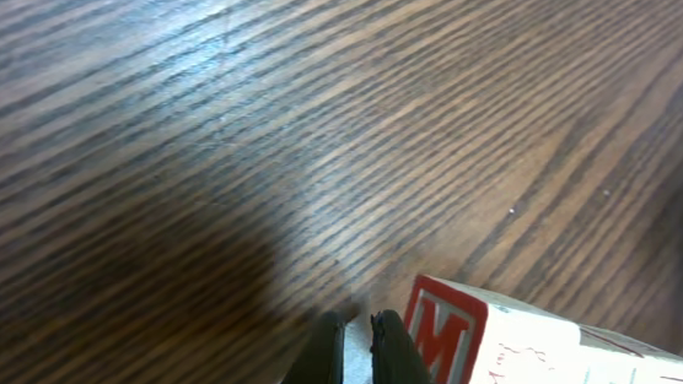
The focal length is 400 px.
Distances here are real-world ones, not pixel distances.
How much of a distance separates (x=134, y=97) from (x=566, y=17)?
0.130 meters

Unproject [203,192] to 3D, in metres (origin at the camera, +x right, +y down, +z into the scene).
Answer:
(-0.031, 0.000, 0.091)

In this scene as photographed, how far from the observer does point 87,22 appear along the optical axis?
0.081 m

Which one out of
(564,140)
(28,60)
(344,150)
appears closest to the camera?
(28,60)

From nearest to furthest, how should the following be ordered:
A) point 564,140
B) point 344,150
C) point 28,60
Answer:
point 28,60, point 344,150, point 564,140

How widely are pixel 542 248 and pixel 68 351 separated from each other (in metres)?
0.132

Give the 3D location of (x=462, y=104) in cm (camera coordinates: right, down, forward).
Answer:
(3.5, -2.5, 11.4)

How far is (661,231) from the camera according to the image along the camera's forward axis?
151 millimetres

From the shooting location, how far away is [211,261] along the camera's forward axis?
9.3 cm

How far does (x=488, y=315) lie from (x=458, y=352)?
11 mm

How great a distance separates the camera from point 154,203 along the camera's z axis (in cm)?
8.8

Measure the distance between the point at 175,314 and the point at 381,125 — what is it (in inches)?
2.66

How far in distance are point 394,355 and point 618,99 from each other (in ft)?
0.418

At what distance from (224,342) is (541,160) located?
0.354 feet

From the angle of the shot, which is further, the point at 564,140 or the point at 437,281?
the point at 564,140

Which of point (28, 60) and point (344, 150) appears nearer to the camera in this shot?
point (28, 60)

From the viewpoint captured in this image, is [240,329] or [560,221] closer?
[240,329]

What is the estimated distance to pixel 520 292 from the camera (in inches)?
5.00

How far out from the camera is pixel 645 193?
0.146m

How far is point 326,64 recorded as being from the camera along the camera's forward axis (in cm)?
9.9

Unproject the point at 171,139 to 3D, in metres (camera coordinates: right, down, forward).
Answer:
(-0.037, -0.012, 0.088)

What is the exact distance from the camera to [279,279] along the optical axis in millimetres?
99

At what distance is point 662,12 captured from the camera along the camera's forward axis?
143 mm
